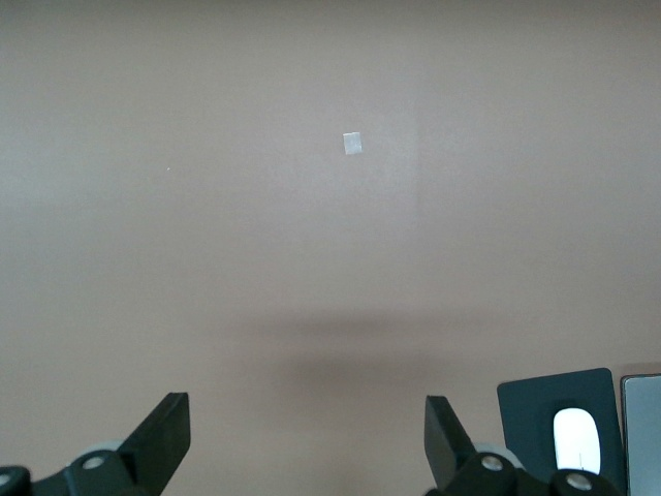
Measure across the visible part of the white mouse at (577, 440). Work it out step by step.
Actual size: about 6.0 cm
Opposite edges: (554, 440), (598, 440)
Size in pixels = 598 - 554 = 44 px
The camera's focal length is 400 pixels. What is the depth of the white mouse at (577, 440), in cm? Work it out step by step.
Distance = focal length * actual size / size in pixels = 400 * 6.0 / 44 = 54.5 cm
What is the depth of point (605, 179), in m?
0.548
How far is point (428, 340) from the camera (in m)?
0.586
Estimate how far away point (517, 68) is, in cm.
54.6
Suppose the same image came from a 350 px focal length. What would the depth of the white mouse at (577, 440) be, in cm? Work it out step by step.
Distance = focal length * actual size / size in pixels = 350 * 6.0 / 44 = 47.7 cm
